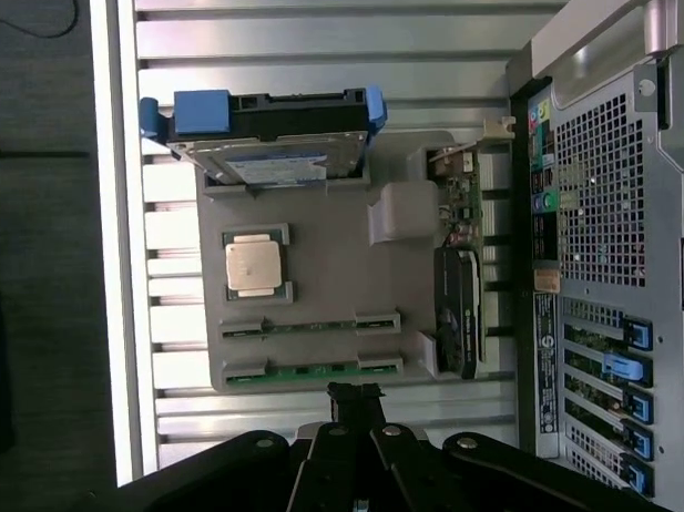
**Point (x=619, y=165) vs point (x=268, y=16): is the first one farther from the camera?
A: No
B: Yes**
A: No

**Work out how much farther point (x=20, y=447) lies from the camera than point (x=103, y=221) does.
A: 48.8 inches
B: 32.5 inches**
B: 32.5 inches

**Range to point (x=39, y=58)?
A: 22.5 inches
B: 47.3 inches
C: 10.7 inches**
B: 47.3 inches

**How far off is point (x=20, y=447) from point (x=103, y=221)?
A: 81.4 inches
B: 48.1 inches
C: 28.4 inches**
B: 48.1 inches

**Estimate depth: point (x=249, y=175).
A: 20.2 inches
B: 34.5 inches
C: 11.8 inches
D: 59.1 inches**
C: 11.8 inches

**Give me the depth of point (x=580, y=143).
A: 11.5 inches
B: 6.7 inches
C: 19.7 inches**
A: 11.5 inches

**Judging from the image, how far is point (x=580, y=143) from point (x=39, y=58)?
A: 56.4 inches
B: 120.9 inches**
A: 56.4 inches

